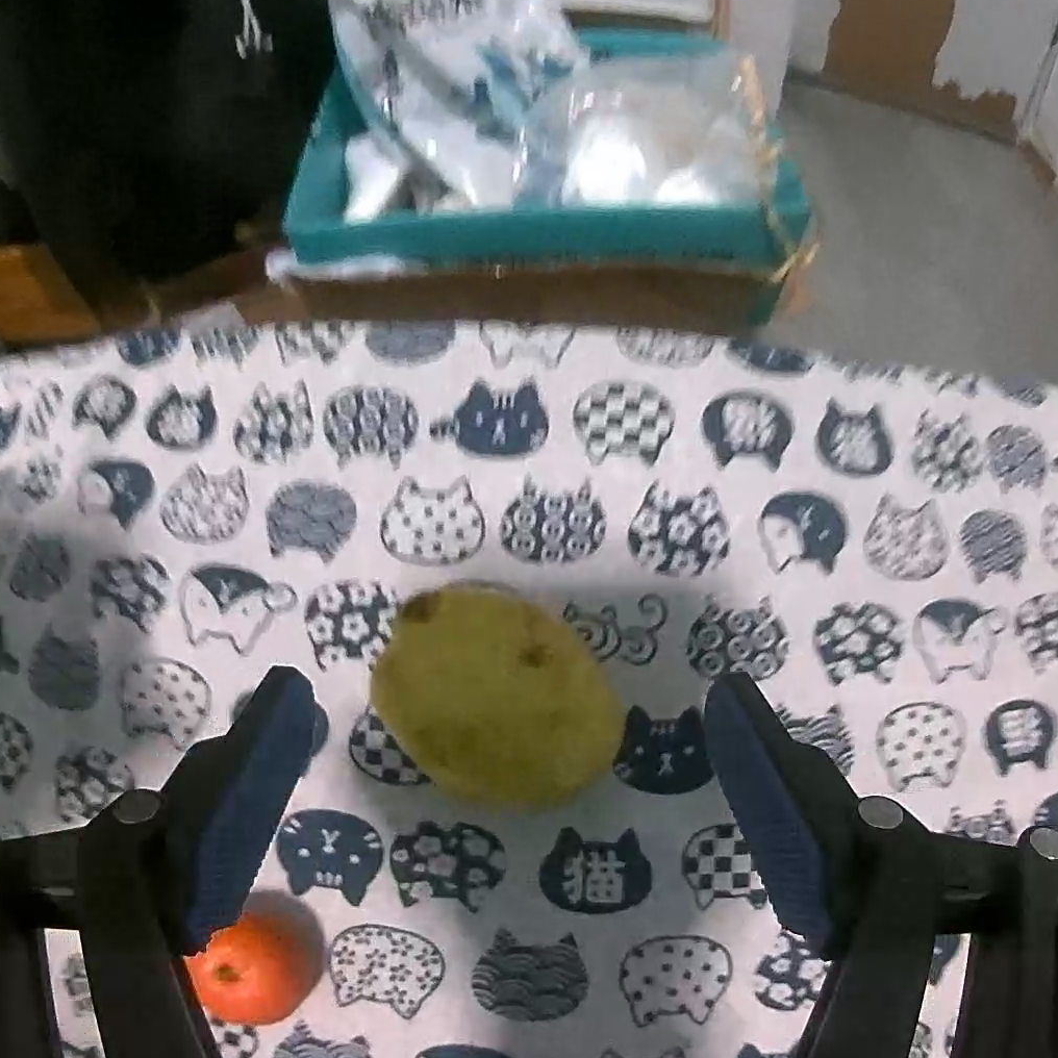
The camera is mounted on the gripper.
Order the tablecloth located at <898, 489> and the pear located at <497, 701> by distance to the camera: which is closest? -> The pear.
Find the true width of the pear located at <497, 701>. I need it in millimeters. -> Approximately 79 mm.
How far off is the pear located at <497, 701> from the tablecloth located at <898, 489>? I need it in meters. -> Approximately 0.200 m.
